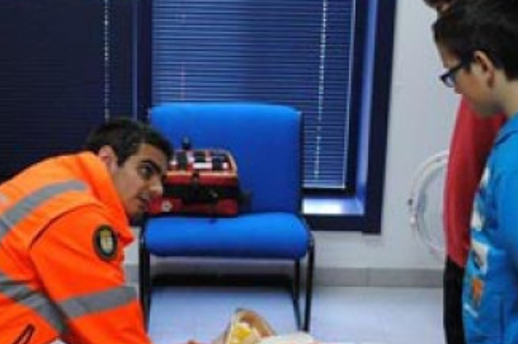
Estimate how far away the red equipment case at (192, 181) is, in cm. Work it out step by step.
Edge pixels: (153, 204), (241, 204)
Actual size ~ 30.3 cm
Apparent size = 241 - 153 = 88 px
Focal length ~ 1140 px
Distance = focal length * actual size / apparent size = 1140 * 30.3 / 88 = 392.5 cm
